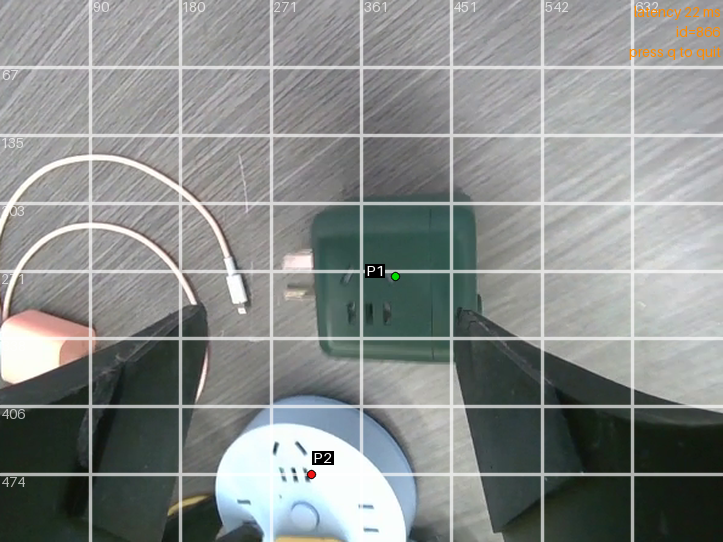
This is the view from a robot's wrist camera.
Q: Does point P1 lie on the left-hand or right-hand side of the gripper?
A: Right
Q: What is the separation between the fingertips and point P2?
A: 111 mm
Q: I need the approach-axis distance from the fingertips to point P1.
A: 18 mm
